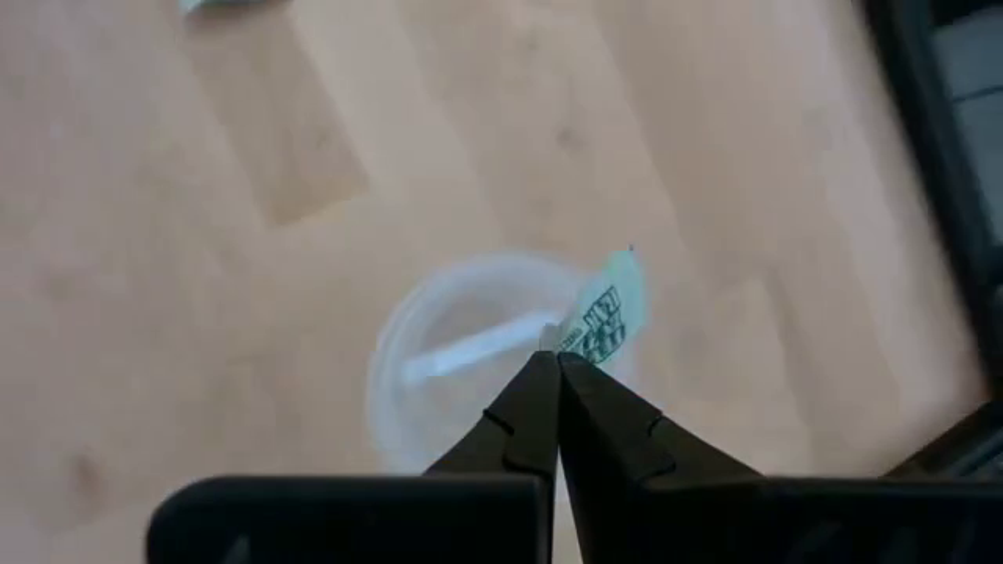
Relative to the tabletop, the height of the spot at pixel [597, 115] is 0 millimetres.
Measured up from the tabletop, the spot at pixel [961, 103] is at 15 millimetres.
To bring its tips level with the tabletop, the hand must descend 138 millimetres.
